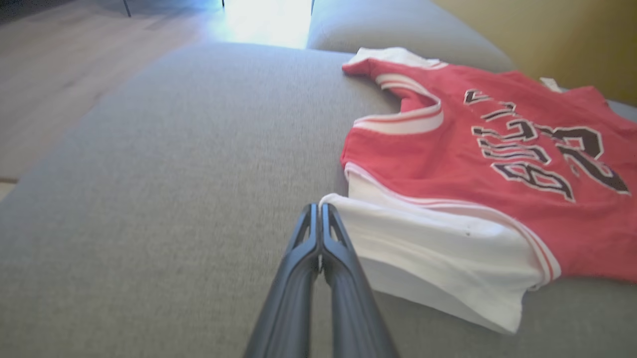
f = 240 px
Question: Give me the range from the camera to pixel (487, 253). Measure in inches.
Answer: 5.4 inches.

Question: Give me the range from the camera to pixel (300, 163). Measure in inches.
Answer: 7.8 inches.

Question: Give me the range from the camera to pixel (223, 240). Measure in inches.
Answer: 6.0 inches.

